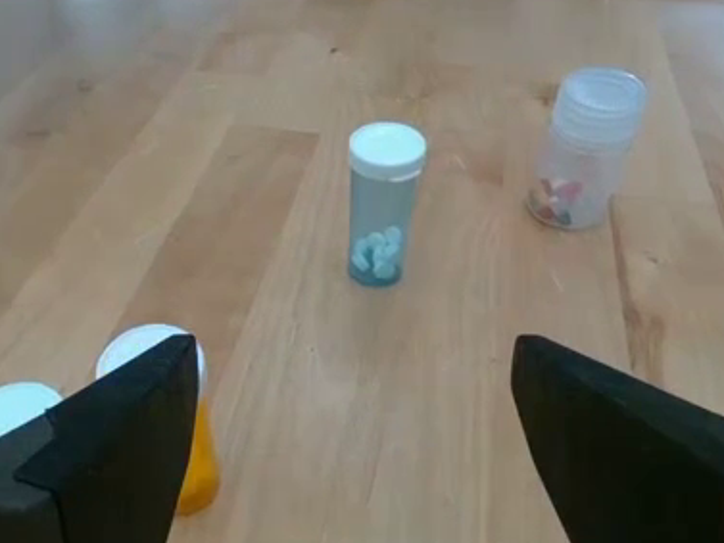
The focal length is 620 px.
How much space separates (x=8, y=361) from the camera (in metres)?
0.213

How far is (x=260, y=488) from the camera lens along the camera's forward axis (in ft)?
0.621

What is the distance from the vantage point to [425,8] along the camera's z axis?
0.433m

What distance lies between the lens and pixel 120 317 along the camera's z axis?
23.1 cm

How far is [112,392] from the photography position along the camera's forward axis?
3.11 inches

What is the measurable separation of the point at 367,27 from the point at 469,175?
16.4cm

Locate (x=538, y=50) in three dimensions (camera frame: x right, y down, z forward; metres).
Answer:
(0.108, -0.137, 0.394)

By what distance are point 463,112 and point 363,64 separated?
7.5 cm

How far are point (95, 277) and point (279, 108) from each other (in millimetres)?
146

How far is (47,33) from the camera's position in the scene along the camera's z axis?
394 mm

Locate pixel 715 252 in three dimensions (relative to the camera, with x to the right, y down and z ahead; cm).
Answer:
(14.6, -0.8, 27.5)

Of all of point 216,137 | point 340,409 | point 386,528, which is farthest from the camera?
point 216,137

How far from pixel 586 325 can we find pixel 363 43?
9.48 inches

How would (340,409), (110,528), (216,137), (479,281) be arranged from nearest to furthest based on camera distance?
(110,528) < (340,409) < (479,281) < (216,137)

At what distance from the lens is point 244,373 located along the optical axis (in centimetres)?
21.7

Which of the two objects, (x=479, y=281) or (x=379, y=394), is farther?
(x=479, y=281)

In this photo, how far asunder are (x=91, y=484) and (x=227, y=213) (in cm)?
22.0

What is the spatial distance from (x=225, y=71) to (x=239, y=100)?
35 millimetres

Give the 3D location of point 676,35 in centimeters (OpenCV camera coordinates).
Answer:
(20.0, -15.1, 41.6)

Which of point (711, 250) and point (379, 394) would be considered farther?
point (711, 250)

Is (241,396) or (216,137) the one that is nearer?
(241,396)

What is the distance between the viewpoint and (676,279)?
0.262 meters

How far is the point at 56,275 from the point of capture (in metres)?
0.244
